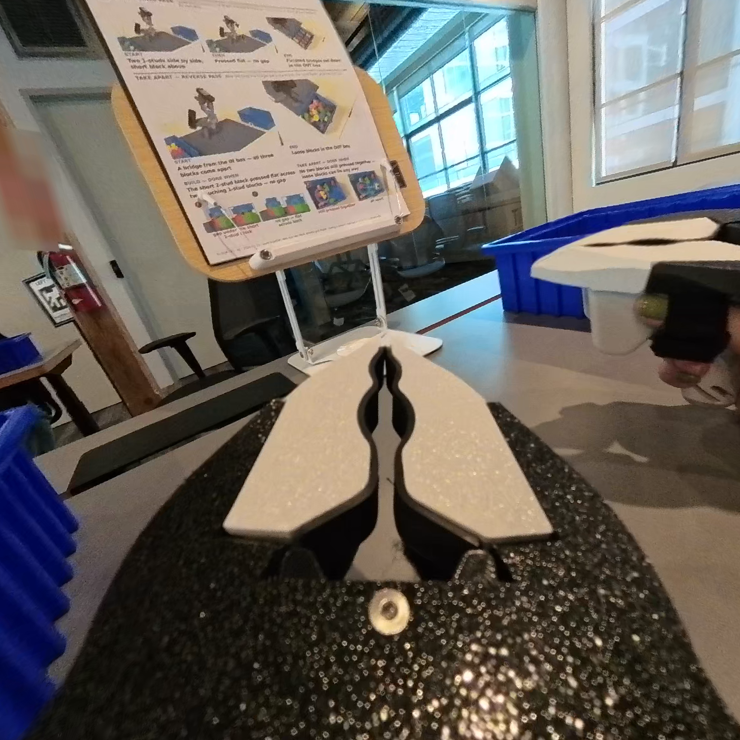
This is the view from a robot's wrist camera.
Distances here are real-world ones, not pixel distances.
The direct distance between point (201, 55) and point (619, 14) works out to 454.0 cm.
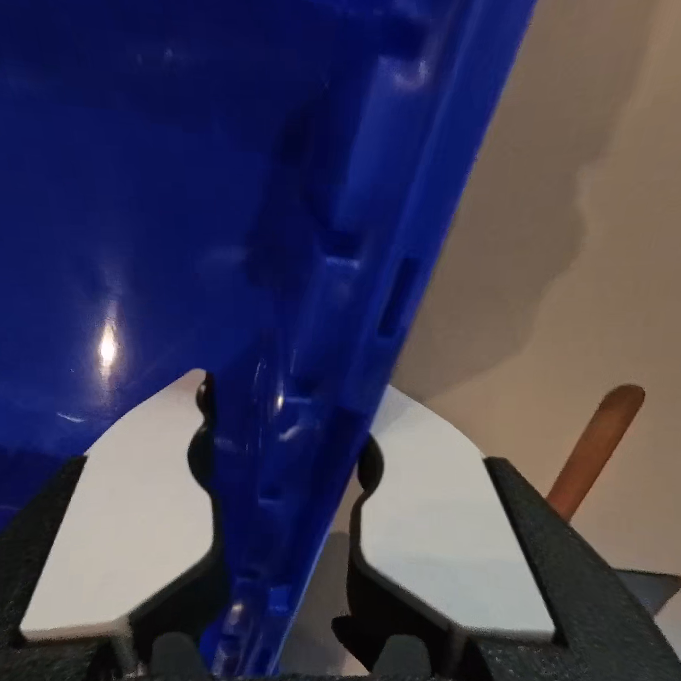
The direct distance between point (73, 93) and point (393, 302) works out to 13.8 cm.
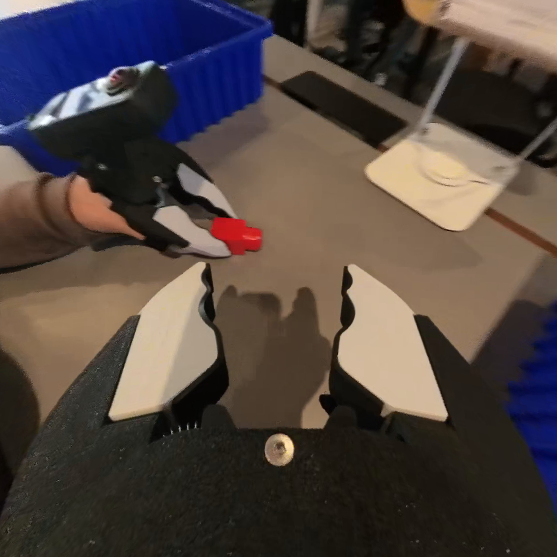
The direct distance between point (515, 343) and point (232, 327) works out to 30.9 cm.
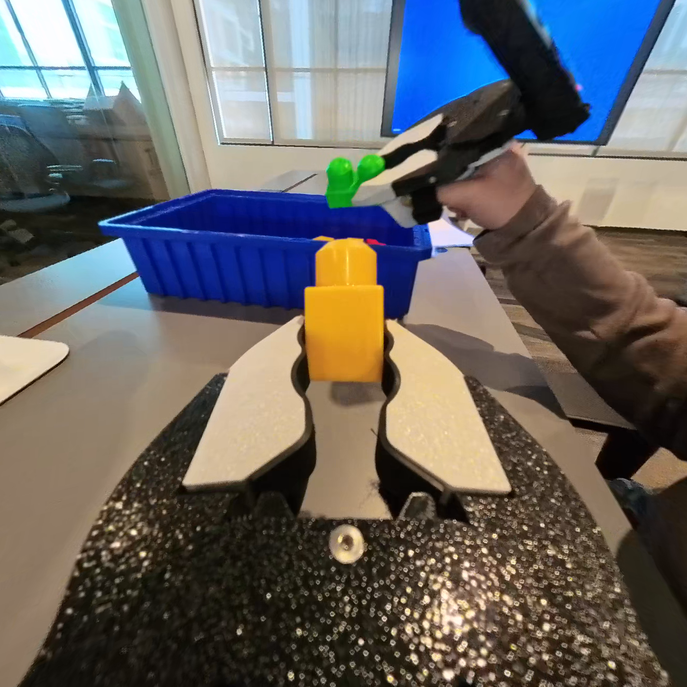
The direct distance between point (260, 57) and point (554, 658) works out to 456.9 cm.
